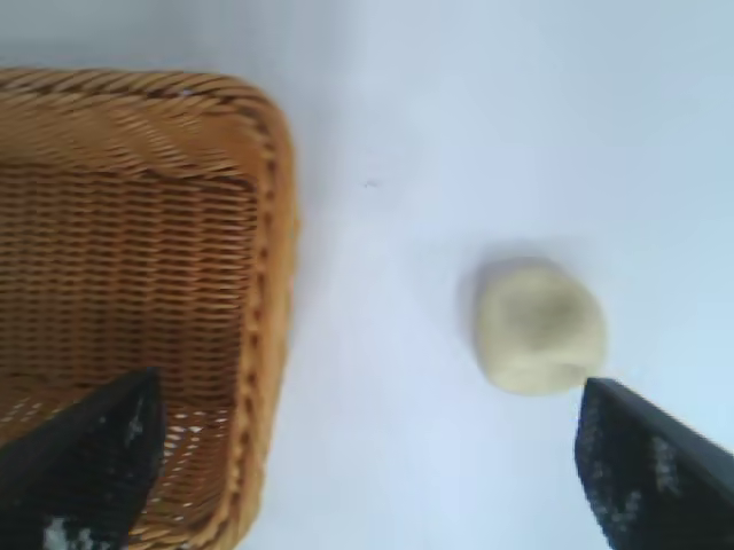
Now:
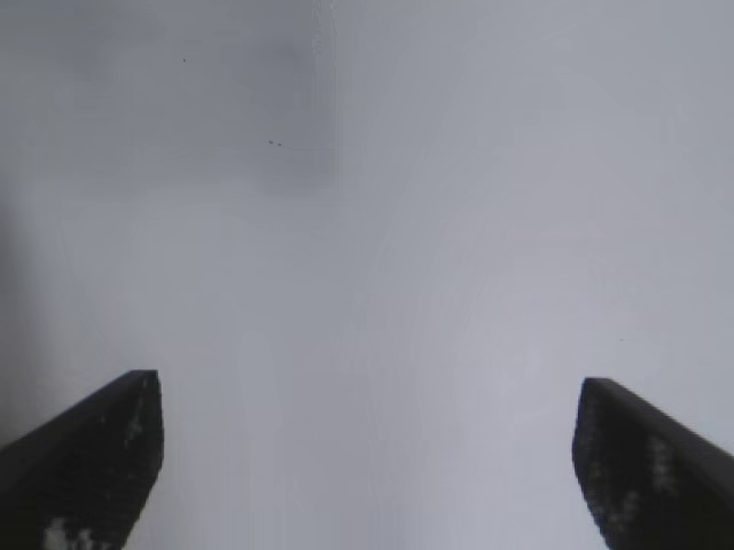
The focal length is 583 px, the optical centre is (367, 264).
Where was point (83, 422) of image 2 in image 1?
on the gripper
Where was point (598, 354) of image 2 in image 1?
out of view
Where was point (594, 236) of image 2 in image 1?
out of view
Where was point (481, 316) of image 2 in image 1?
out of view
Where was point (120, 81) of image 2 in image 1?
out of view
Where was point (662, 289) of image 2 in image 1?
out of view
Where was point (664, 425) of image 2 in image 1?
on the gripper
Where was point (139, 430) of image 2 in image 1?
on the gripper
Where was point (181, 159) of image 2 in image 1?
out of view
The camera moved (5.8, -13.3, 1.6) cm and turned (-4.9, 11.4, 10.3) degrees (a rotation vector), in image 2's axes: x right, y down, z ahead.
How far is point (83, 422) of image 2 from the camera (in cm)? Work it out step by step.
Same point in image 1: it moves with the camera, so can't triangulate
Estimated depth ~ 9.3 cm
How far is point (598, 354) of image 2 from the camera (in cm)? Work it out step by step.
Same point in image 1: out of view, so can't triangulate
Estimated depth ~ 27.7 cm
